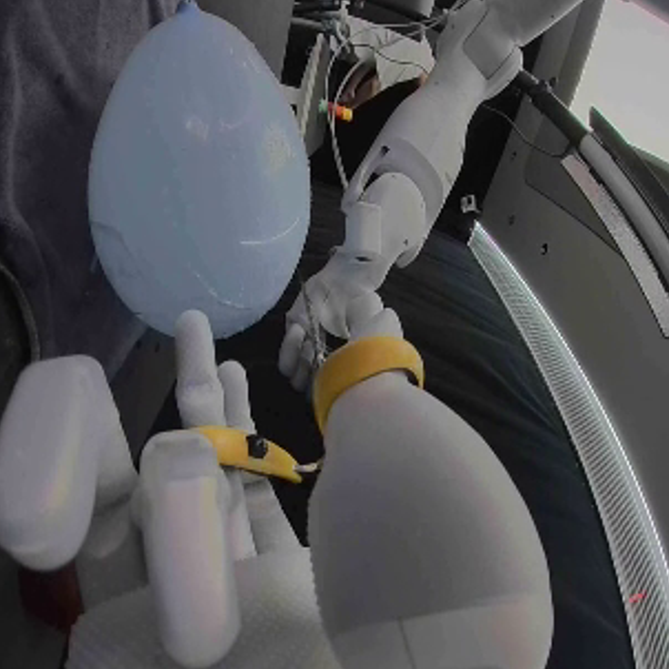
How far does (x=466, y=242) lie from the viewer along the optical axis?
3.009 m

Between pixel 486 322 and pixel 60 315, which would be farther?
pixel 486 322

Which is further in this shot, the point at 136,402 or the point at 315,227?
the point at 315,227

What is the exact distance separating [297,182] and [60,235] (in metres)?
0.173

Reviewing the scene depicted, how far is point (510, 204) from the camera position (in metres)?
2.385

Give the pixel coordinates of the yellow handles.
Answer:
[364, 375]

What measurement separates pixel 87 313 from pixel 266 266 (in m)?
0.159

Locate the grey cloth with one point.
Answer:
(12,36)

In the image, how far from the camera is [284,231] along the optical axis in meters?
0.200

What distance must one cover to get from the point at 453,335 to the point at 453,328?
0.067m

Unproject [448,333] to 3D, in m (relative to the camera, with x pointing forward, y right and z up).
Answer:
(1.540, 0.604, 0.019)

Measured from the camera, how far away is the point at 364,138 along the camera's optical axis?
8.861 feet

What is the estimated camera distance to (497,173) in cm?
267.9

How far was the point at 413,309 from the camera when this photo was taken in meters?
1.584

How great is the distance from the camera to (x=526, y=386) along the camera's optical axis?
1.499 m

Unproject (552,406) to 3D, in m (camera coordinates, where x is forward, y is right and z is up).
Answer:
(1.475, 1.284, -0.275)

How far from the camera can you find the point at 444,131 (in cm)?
31.9

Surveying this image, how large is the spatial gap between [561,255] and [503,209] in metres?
0.920

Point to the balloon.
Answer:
[198, 180]

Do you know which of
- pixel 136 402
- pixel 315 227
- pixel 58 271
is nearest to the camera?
pixel 58 271
